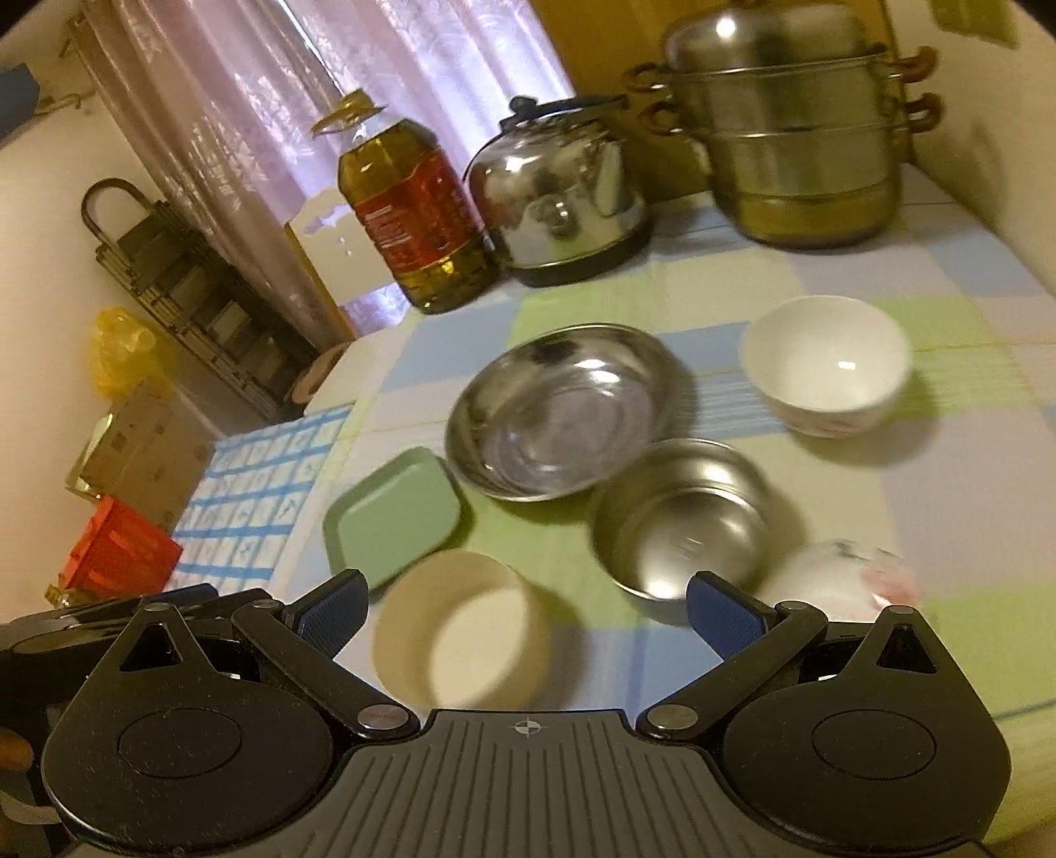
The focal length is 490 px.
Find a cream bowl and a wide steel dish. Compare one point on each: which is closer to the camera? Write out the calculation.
Cream bowl: at (463, 641), depth ~ 33.9 cm
Wide steel dish: at (560, 409), depth ~ 45.5 cm
Compare the depths: 33.9 < 45.5
Closer to the camera: cream bowl
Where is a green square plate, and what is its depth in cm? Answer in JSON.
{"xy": [392, 514], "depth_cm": 46.0}
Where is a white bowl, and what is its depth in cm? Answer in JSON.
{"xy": [824, 364], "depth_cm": 31.8}
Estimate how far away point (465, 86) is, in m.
1.261
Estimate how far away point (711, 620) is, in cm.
11.4
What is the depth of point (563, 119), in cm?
48.3
